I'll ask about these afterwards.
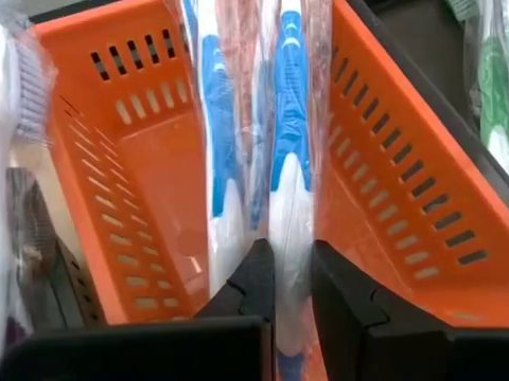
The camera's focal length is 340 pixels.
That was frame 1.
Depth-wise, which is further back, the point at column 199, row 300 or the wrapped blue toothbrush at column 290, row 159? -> The point at column 199, row 300 sits farther back.
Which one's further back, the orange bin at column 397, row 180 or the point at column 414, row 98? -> That would be the orange bin at column 397, row 180.
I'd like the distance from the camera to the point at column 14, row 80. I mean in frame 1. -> That's 8.3 centimetres.
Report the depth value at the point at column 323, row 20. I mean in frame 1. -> Approximately 11.4 centimetres.
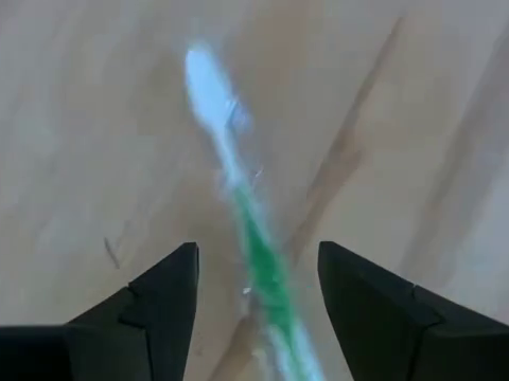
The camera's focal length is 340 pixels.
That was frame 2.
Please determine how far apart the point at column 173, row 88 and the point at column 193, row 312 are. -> It comes to 8.9 centimetres.
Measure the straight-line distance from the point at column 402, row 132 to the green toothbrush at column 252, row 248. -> Straight line: 8.3 centimetres.
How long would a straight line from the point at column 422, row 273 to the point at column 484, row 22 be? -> 12.2 centimetres or so.
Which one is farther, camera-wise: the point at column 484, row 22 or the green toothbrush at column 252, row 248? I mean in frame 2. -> The point at column 484, row 22.
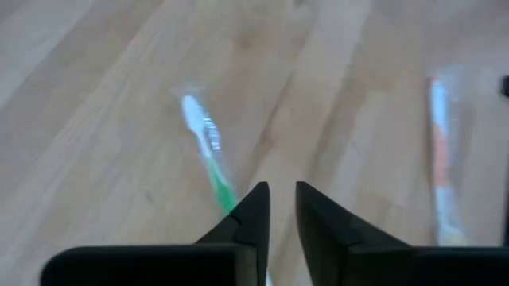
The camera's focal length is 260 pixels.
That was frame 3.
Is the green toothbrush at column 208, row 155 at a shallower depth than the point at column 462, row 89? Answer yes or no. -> yes
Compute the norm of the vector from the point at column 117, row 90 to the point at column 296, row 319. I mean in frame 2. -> Just about 11.5 centimetres.
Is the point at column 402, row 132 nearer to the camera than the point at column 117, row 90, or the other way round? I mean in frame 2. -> The point at column 117, row 90 is nearer.
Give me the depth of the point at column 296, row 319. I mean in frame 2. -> It's about 13.6 centimetres away.
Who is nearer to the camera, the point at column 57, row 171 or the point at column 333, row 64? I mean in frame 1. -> It looks like the point at column 57, row 171 is nearer.
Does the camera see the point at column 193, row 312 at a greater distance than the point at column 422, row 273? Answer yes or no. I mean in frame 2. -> no
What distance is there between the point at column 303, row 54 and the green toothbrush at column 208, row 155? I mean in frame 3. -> Estimated: 13.4 centimetres.
